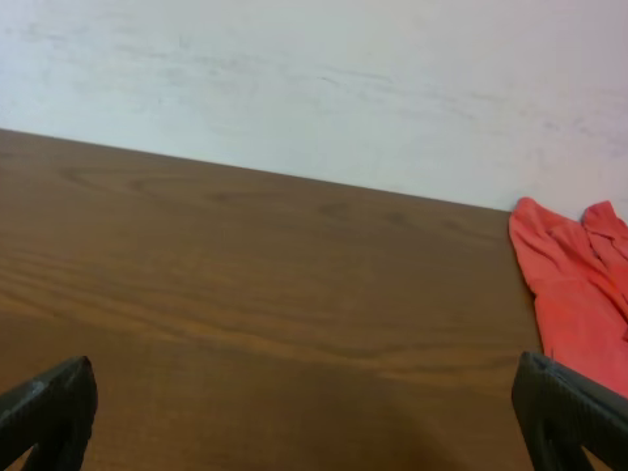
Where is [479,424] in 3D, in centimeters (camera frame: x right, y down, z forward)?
(11.5, 13.1, 29.7)

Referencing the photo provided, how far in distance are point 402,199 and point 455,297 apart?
20.6 cm

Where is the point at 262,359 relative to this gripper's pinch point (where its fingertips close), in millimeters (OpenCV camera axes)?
(-36, 58, 222)

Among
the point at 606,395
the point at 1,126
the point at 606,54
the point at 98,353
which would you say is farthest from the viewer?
the point at 1,126

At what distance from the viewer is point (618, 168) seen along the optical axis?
21.49 inches

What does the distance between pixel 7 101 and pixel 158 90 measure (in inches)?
9.08

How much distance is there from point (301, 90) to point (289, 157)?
0.298 ft

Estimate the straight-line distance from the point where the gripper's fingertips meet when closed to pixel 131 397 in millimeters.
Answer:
222

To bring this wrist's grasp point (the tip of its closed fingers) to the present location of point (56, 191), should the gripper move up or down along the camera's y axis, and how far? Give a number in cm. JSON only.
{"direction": "up", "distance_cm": 8.5}

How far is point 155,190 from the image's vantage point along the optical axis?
0.510 metres

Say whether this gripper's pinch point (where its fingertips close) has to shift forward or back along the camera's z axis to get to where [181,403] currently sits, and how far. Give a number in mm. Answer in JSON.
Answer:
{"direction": "forward", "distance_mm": 179}

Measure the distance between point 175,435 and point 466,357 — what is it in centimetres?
23.0

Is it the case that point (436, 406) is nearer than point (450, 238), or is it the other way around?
point (436, 406)

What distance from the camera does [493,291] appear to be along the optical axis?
1.433ft

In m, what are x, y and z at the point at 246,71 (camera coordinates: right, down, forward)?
(-0.085, -0.207, 0.530)

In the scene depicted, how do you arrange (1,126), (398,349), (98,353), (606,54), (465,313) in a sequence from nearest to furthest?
(98,353) < (398,349) < (465,313) < (606,54) < (1,126)

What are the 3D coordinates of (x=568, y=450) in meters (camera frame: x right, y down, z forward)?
(0.046, 0.039, 0.078)

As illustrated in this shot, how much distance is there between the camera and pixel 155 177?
1.774 feet

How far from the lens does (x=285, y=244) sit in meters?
0.455

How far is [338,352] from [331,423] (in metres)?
0.064

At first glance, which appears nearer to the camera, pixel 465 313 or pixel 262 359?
pixel 262 359

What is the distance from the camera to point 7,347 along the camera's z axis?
288 mm

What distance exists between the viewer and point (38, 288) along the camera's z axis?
34.1 centimetres

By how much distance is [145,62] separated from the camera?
53.7 centimetres

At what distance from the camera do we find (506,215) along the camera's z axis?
23.53 inches

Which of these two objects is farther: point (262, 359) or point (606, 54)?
point (606, 54)

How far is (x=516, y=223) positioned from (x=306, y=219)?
271mm
